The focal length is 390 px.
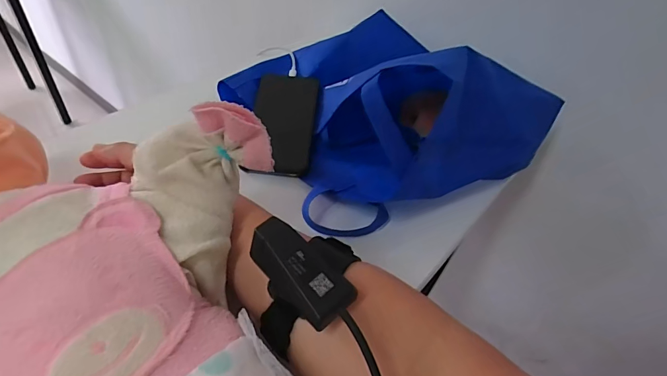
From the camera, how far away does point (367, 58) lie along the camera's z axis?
526 millimetres

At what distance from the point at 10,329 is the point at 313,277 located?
164mm

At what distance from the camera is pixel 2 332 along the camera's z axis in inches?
7.73

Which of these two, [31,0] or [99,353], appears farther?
[31,0]

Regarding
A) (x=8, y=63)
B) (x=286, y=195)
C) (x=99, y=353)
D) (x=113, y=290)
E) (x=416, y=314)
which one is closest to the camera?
(x=99, y=353)

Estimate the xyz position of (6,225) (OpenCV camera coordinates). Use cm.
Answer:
(-20.2, 2.3, 23.0)

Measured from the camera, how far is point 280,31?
94.3 centimetres

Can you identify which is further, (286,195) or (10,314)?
(286,195)

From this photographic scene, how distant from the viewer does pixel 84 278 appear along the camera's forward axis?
21.4 centimetres

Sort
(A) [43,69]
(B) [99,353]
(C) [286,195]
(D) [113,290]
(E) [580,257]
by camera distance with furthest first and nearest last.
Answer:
(A) [43,69] > (E) [580,257] > (C) [286,195] > (D) [113,290] > (B) [99,353]

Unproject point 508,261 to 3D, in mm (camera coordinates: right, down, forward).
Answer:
(333, 140, 757)

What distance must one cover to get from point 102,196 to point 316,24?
2.408 ft

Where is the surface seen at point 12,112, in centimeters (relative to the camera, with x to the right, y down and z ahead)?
(-147.3, -34.7, 171.9)

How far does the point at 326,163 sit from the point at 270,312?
0.662ft

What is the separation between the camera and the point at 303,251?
0.235 metres

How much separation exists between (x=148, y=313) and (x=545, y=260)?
67.7cm

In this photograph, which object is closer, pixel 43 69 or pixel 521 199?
pixel 521 199

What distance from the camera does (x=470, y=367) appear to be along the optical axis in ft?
0.731

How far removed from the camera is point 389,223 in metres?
0.394

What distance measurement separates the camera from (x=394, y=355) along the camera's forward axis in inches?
9.12

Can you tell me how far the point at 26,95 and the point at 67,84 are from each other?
185 mm

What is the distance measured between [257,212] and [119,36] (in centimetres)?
121.5

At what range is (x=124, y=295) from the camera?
214mm
